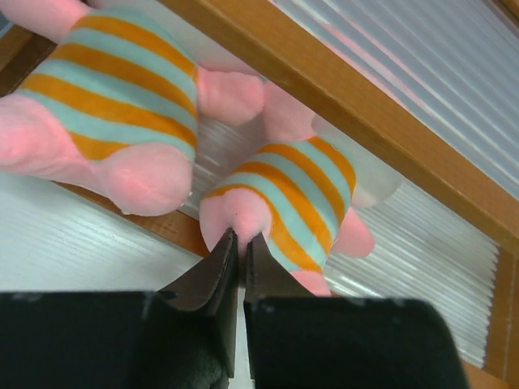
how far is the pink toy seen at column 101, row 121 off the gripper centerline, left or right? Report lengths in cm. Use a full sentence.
The lateral shift required before the jaws line up with the pink toy seen at column 101, row 121 is 6.4 cm to the left.
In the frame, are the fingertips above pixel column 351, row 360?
Yes.
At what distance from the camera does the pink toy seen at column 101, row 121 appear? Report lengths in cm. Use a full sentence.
The pink toy seen at column 101, row 121 is at a depth of 14.0 cm.
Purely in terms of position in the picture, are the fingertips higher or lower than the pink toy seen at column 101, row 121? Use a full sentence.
In the picture, the fingertips appear lower than the pink toy seen at column 101, row 121.
